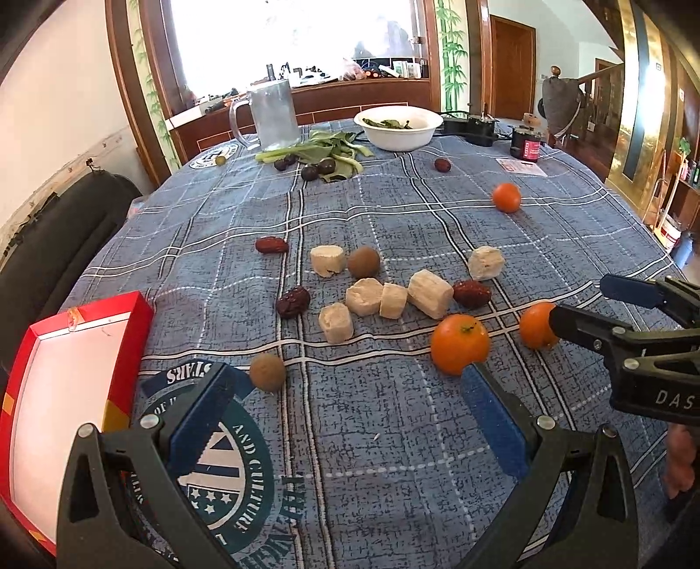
The distance from the camera to the spot at (322, 100) is 881 mm.
The distance of the spot at (468, 273) from the spot at (461, 284) is about 36 mm.
From the viewpoint of this photo, the spot at (461, 284) is 171 mm away.
Comparing the spot at (350, 314) with the spot at (303, 149), the nearer to the camera is the spot at (350, 314).
Depth-wise, of the spot at (468, 273) and the spot at (513, 118), the nearer is the spot at (468, 273).
The distance from the camera to the spot at (252, 289) is 208 mm.
Between the spot at (322, 100) and the spot at (513, 118), the distance is 4362 mm.
